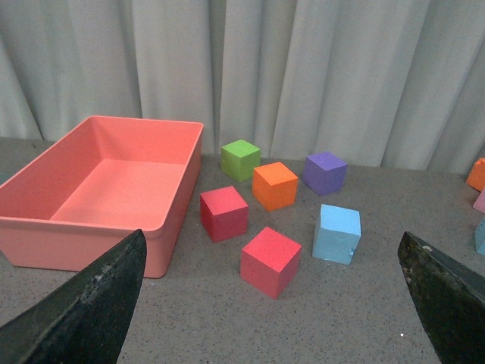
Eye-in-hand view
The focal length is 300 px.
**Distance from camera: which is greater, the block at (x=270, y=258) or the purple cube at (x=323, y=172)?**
the purple cube

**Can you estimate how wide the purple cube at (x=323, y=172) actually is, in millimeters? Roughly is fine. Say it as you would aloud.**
eighty millimetres

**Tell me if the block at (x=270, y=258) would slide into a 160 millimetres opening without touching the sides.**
yep

